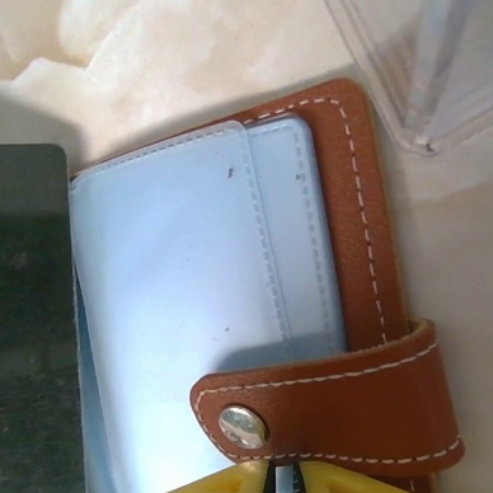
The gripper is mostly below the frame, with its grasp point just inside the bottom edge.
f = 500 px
Input: Looking at this wrist-camera photo, should the end effector go up or down to be pointed right at the brown strap near <355, 411>?
Output: Up
Input: I need to line up with the brown strap near <355, 411>. How far sideways in millimetres?
Output: Right: 11 mm
